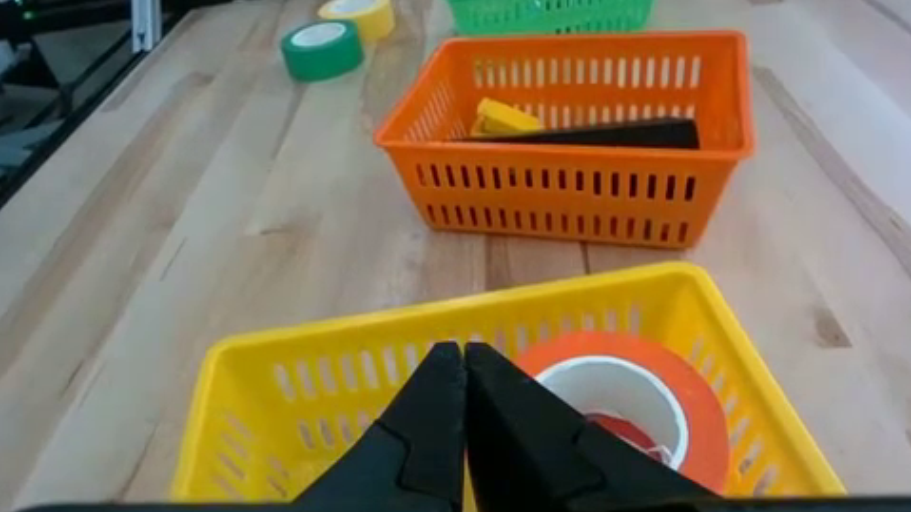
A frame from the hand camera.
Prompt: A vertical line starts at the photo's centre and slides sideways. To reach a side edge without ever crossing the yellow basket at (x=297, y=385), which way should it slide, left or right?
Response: right

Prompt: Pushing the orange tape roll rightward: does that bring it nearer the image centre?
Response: no

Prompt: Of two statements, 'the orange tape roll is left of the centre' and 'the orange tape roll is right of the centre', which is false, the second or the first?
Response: the first

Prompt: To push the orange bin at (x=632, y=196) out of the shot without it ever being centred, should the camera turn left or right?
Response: left

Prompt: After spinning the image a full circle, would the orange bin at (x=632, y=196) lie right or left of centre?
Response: right

